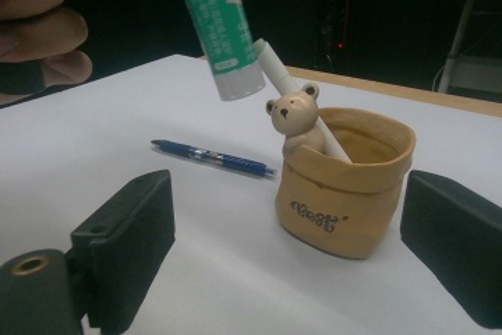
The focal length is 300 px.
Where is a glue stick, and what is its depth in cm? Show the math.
Pixel: (219, 17)
Endpoints: (204, 52), (250, 36)
Size in pixels = sqrt((250 - 204)^2 + (52 - 36)^2) = 49 px
Real size: about 2.4 cm
Distance = focal length * real size / size in pixels = 300 * 2.4 / 49 = 14.7 cm
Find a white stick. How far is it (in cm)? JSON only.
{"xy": [271, 63], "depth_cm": 18.9}
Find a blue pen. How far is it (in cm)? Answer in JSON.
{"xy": [239, 164], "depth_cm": 28.8}
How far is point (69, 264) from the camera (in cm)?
6.1
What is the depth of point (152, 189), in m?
0.082
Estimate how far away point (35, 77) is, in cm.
17.3
